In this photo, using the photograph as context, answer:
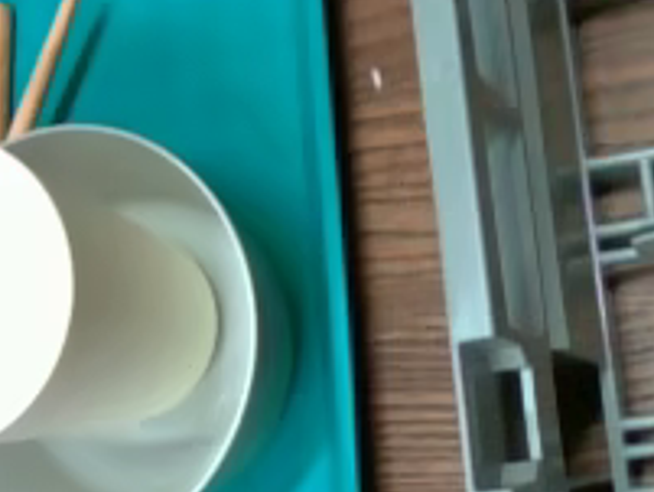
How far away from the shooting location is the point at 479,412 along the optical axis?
202mm

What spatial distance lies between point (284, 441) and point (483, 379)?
0.134 meters

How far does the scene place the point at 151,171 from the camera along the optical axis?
0.321 meters

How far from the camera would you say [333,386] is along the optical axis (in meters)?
0.313

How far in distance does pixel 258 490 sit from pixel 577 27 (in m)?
0.168

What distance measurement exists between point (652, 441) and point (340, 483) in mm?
91

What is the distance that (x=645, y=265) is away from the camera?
283 millimetres

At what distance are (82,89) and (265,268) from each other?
97 mm

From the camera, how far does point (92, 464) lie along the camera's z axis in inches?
13.52

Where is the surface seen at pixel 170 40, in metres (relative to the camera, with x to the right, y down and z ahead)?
(-0.047, -0.065, 0.367)

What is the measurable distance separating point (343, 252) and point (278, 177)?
3.8 centimetres

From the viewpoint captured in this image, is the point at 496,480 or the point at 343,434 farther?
the point at 343,434

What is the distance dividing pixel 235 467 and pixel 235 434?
0.035 m

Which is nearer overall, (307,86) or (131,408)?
(131,408)

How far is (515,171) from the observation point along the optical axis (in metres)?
0.235

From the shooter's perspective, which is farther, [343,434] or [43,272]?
[343,434]

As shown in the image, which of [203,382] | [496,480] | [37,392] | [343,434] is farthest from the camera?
[203,382]

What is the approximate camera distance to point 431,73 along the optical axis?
0.216 metres

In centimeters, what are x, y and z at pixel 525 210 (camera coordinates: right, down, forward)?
(4.5, -0.8, 23.8)

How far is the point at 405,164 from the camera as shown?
0.327m

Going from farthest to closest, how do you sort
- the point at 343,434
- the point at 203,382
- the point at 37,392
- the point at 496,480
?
the point at 203,382 → the point at 343,434 → the point at 37,392 → the point at 496,480

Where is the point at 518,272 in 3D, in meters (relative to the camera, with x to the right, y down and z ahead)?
(0.041, 0.005, 0.224)

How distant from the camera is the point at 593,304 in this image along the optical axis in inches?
10.66
